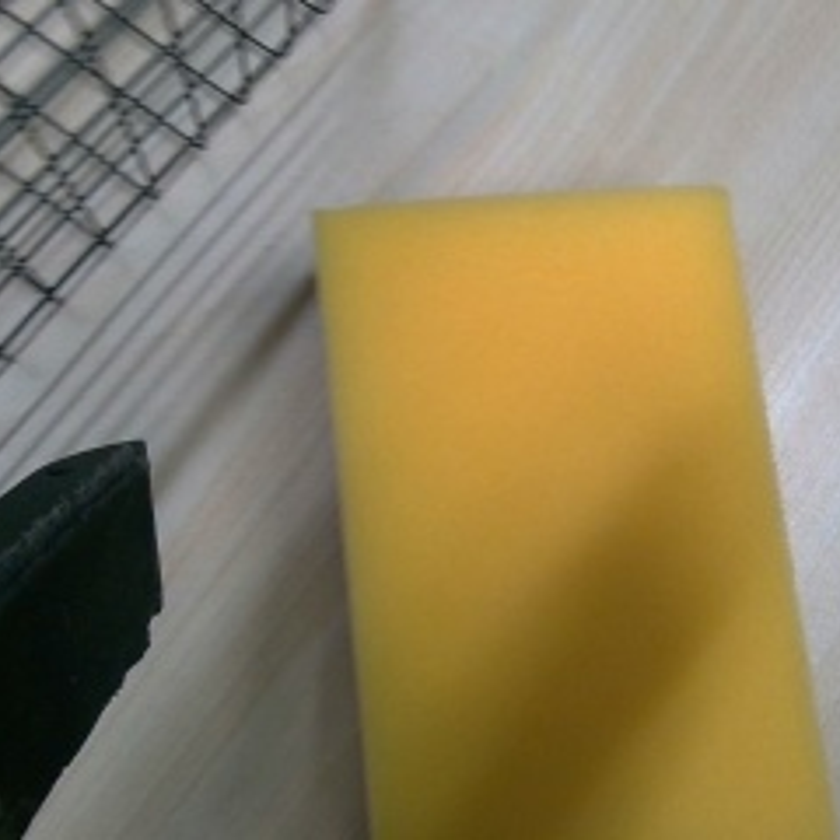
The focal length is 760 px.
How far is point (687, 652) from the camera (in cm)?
11.2
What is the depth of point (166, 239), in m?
0.143
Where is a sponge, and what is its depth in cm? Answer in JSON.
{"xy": [586, 694], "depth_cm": 11.0}
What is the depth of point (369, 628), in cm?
10.9
